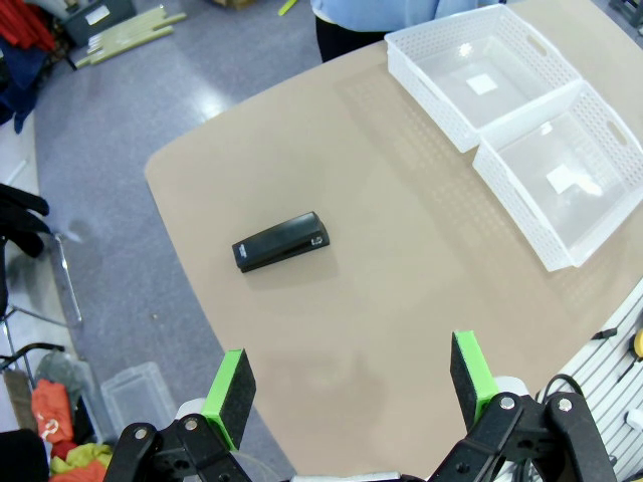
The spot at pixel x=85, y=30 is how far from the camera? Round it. 1.9 metres
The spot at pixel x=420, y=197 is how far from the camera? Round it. 0.5 metres
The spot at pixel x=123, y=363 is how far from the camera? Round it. 1.3 metres
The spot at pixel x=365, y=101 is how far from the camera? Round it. 0.5 metres
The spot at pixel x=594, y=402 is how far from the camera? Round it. 0.5 metres
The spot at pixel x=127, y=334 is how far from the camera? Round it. 1.4 metres
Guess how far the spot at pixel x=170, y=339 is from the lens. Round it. 1.3 metres
